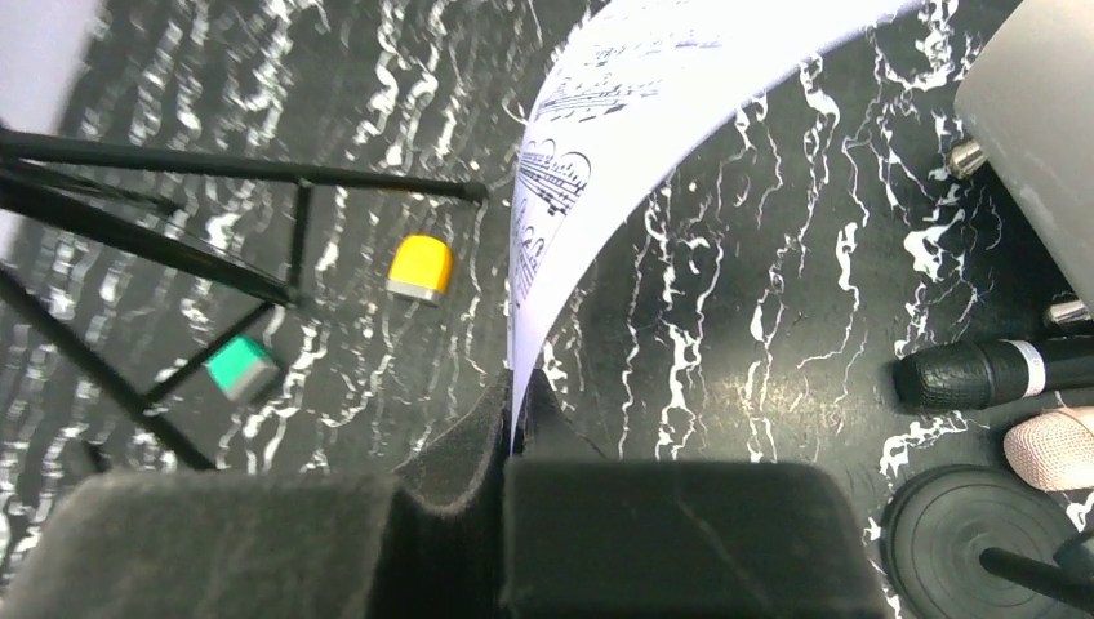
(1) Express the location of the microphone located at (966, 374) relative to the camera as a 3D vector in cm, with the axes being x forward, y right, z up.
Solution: (34.3, 26.0, -3.7)
